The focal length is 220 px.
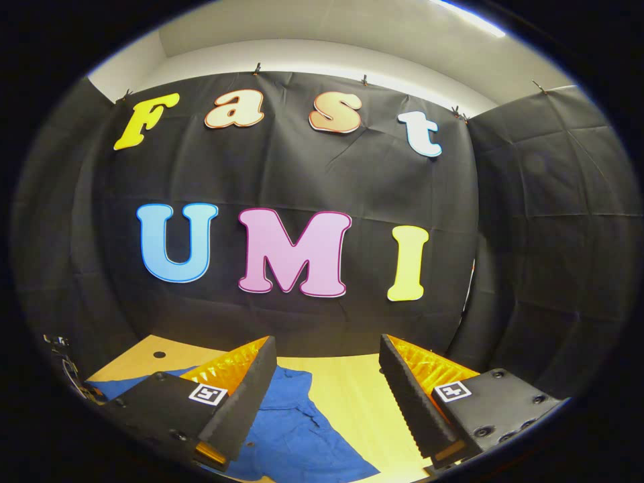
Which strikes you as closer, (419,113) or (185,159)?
(185,159)

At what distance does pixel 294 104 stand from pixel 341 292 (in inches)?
36.21

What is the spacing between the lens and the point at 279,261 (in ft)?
2.37

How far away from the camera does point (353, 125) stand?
0.81 metres

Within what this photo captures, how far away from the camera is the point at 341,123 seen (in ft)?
2.64

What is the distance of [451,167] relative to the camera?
0.89m

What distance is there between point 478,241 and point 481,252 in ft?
0.22

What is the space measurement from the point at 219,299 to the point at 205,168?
559mm

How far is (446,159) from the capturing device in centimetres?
88.9

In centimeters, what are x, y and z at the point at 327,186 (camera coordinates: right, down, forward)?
(1.8, -22.9, 76.3)

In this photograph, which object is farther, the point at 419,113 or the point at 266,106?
the point at 419,113

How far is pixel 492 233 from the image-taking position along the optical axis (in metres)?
0.81

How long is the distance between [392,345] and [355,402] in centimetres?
60.1

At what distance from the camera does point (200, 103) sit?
0.68 m

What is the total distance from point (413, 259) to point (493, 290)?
47.0 cm

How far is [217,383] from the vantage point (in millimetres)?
70

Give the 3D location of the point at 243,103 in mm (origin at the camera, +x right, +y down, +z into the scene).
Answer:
(-349, -700, 724)

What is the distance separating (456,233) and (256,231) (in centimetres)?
85.6

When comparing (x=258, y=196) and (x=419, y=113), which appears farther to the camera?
(x=419, y=113)

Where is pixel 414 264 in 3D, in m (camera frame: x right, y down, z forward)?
(0.372, 0.104, 0.808)

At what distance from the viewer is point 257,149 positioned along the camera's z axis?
2.369 ft
